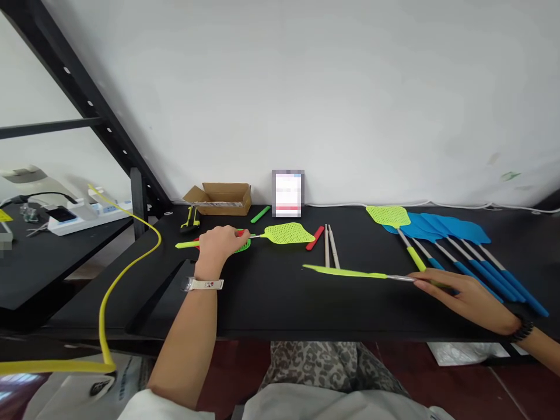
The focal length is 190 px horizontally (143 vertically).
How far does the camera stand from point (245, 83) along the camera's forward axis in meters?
0.40

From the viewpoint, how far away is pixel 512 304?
0.913ft

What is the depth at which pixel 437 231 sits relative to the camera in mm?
430

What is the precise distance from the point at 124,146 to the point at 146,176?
3.82 inches

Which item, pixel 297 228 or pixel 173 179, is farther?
pixel 173 179

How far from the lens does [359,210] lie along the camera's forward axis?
0.53 m

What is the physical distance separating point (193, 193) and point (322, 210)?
371 millimetres

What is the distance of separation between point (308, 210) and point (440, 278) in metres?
0.35

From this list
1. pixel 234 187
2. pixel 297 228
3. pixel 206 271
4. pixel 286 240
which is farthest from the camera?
pixel 234 187

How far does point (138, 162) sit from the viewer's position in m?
0.47

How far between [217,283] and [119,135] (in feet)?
1.51

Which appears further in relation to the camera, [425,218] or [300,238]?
[425,218]

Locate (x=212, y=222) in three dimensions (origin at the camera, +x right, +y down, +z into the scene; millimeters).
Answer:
(-176, 45, 499)

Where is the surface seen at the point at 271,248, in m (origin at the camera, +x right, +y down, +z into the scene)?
(-0.018, 0.112, 0.409)

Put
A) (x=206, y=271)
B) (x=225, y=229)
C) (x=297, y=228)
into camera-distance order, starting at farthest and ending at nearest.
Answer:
(x=297, y=228), (x=225, y=229), (x=206, y=271)

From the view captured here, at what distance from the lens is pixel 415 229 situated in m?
0.44

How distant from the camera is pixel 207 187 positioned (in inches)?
21.50

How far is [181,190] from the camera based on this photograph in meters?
0.57

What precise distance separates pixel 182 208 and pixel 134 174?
15.9 cm

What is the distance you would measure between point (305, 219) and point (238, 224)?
0.586ft

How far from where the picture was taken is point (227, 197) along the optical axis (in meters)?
0.58

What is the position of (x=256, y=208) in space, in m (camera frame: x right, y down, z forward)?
(-0.069, -0.008, 0.566)

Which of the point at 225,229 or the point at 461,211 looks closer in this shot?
the point at 225,229
